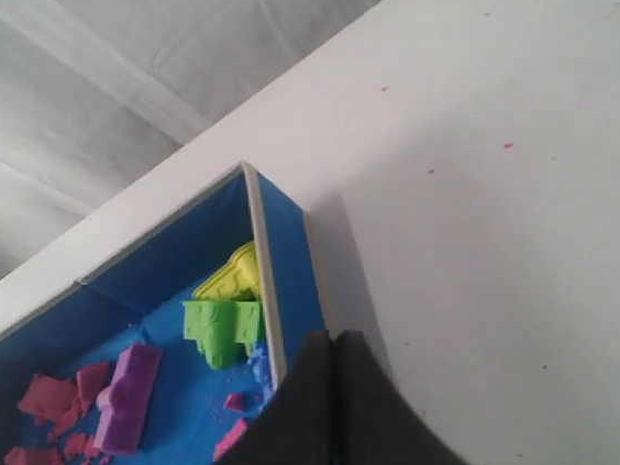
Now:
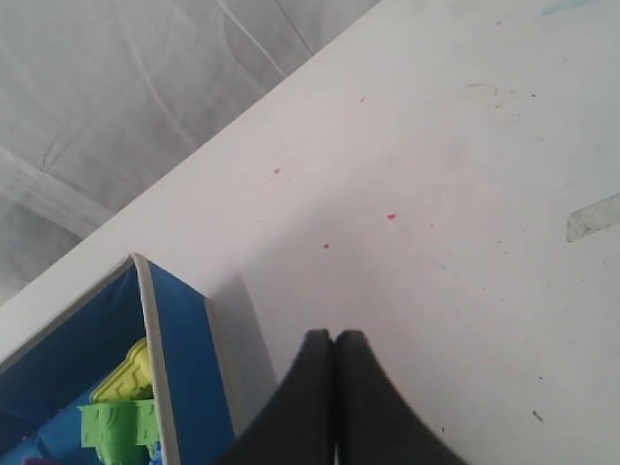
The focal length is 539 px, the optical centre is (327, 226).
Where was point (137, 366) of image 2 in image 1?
[239, 270]
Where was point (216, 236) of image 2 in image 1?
[316, 153]
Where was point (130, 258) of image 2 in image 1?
[239, 166]
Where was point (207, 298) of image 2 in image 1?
[305, 213]
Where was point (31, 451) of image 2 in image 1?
[135, 337]
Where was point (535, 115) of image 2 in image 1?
out of view
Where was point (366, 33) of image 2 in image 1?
out of view
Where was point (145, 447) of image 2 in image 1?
[243, 345]
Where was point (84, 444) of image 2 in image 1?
[186, 336]
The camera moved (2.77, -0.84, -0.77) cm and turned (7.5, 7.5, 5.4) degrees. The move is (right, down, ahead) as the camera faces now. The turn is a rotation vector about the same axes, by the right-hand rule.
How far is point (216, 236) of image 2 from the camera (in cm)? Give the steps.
In image 1: (316, 153)
Lens distortion: small
Corrected for the turn = (316, 153) rotated by (-7.5, -7.5, -5.4) degrees = (242, 228)
Disparity in x = 242 - 216 = 26 px
Pixels from centre = 242 - 327 = -85 px
Depth = (focal length * move right - pixels from centre * move ahead) / disparity = (539 * 2.77 - (-85) * (-0.77)) / 26 = (1493.03 - 65.45) / 26 = 1427.58 / 26 = 54.9 cm
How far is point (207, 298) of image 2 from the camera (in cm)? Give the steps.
In image 1: (305, 213)
Lens distortion: small
Corrected for the turn = (305, 213) rotated by (-7.5, -7.5, -5.4) degrees = (235, 290)
Disparity in x = 235 - 207 = 28 px
Pixels from centre = 235 - 327 = -92 px
Depth = (focal length * move right - pixels from centre * move ahead) / disparity = (539 * 2.77 - (-92) * (-0.77)) / 28 = (1493.03 - 70.84) / 28 = 1422.19 / 28 = 50.8 cm
